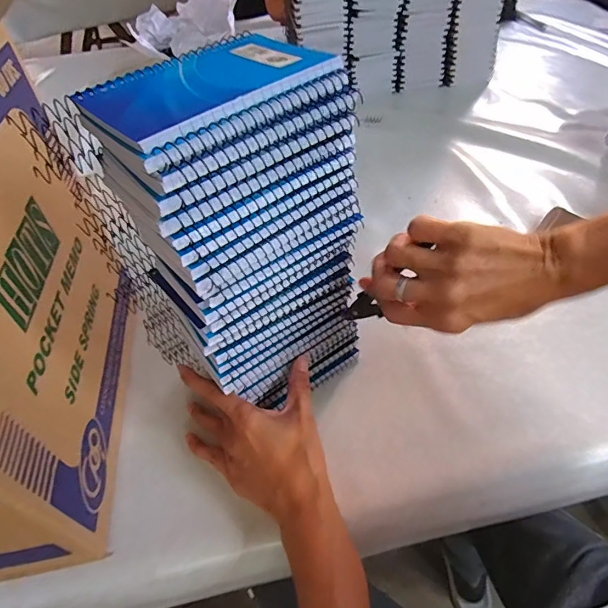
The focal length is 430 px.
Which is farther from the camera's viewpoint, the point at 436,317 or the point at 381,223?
the point at 381,223

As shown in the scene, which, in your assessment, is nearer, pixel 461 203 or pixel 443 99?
pixel 461 203

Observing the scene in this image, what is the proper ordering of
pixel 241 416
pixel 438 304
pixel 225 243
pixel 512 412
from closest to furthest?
pixel 225 243 → pixel 438 304 → pixel 241 416 → pixel 512 412

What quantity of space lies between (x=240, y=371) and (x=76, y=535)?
0.16 meters

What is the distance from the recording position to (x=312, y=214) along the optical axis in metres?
0.28

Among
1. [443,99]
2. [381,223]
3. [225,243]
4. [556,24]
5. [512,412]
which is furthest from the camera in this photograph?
[556,24]

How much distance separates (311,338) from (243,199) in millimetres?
170

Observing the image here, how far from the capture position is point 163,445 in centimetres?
39.5

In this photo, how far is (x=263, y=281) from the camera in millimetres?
293

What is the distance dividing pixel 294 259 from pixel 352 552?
0.20 meters

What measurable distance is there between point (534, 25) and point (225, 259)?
1.23 metres

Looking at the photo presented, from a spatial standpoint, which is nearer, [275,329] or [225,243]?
[225,243]

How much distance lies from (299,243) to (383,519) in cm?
23.0

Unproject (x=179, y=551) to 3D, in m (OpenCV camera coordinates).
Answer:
(-0.097, 0.193, 0.337)

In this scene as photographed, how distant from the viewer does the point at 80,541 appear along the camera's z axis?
0.30 metres

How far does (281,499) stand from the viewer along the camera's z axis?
0.31 m

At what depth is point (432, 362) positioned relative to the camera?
43.0 cm

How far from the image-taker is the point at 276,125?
22.7 cm

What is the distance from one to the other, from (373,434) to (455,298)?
16.6 cm

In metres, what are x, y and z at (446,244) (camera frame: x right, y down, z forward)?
(0.095, -0.039, 0.286)

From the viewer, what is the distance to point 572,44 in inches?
39.03

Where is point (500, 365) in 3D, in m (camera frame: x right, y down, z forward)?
(0.195, 0.061, 0.429)

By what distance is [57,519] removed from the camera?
0.914 ft
